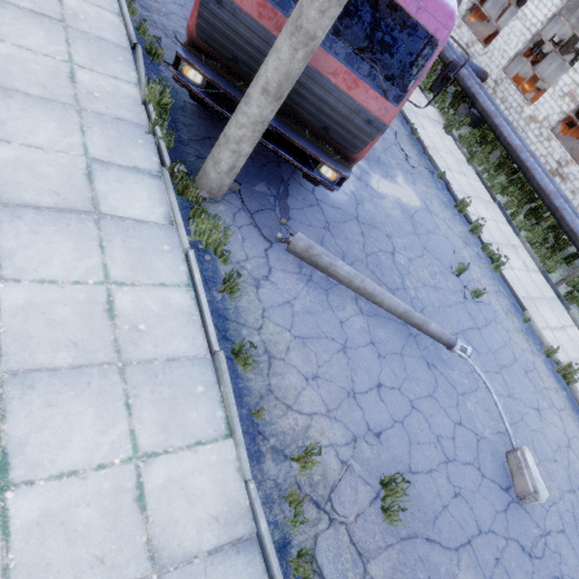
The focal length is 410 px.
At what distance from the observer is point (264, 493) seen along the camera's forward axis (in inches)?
173

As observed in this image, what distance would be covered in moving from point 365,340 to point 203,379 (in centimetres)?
287

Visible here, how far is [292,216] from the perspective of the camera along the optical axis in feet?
24.6

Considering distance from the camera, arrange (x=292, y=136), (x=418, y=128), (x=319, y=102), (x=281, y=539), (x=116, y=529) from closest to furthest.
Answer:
(x=116, y=529) → (x=281, y=539) → (x=319, y=102) → (x=292, y=136) → (x=418, y=128)

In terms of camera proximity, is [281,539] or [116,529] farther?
[281,539]

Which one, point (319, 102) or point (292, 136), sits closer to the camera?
point (319, 102)

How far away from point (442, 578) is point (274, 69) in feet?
21.4

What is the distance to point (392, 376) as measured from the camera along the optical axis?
6451mm

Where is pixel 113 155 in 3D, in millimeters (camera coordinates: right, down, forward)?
(-2418, -1841, 6105)

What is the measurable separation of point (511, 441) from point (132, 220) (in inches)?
276

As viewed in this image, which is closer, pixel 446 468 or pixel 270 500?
pixel 270 500

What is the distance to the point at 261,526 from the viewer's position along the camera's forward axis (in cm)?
402

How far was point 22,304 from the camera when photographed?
432cm

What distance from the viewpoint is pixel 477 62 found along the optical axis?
72.5ft

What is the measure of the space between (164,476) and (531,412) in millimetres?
7380

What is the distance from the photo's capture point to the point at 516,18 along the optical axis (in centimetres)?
2047

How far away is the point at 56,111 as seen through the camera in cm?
604

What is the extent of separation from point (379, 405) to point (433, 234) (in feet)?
18.7

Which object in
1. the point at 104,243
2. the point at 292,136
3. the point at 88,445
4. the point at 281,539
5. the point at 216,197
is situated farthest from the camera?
the point at 216,197

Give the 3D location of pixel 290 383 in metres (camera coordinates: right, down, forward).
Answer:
(0.03, 1.24, 5.38)

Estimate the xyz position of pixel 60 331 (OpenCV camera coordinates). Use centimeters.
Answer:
(-227, 43, 434)

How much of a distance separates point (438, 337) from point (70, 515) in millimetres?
6073

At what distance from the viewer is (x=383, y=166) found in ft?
35.6
